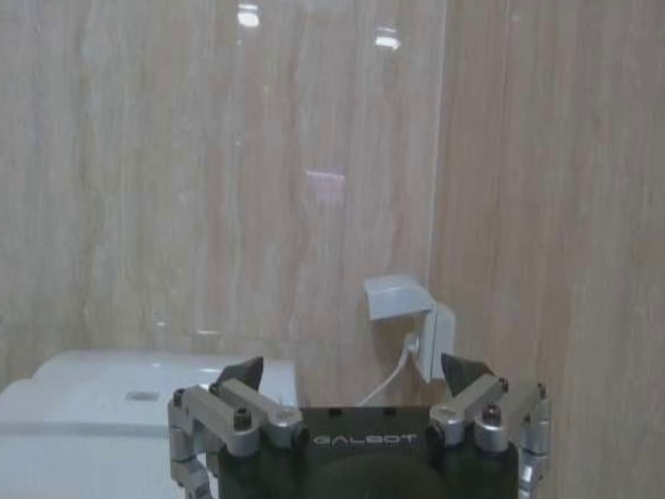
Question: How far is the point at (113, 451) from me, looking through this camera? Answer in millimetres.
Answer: It's roughly 432 millimetres from the lens.

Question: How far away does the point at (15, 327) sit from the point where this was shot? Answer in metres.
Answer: About 0.740 metres from the camera.

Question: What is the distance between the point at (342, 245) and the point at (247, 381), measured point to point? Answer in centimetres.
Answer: About 63.2 centimetres, straight-line.

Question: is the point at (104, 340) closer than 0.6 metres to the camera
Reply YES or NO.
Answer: NO.

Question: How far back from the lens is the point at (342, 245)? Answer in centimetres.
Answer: Roughly 79.1 centimetres.

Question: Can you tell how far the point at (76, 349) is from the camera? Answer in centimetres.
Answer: 75.5 centimetres from the camera.

